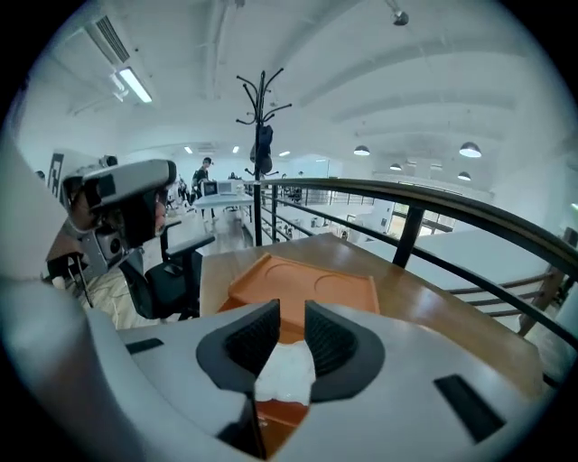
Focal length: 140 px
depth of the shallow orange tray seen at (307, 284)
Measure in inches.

8.6 inches

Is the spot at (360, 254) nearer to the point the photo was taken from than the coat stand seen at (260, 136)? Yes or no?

yes

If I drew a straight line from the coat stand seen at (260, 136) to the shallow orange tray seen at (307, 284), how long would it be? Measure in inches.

34.3 inches

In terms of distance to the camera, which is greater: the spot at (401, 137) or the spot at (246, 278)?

the spot at (401, 137)

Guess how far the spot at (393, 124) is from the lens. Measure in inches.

140.5 inches

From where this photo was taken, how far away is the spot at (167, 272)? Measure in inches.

24.3 inches

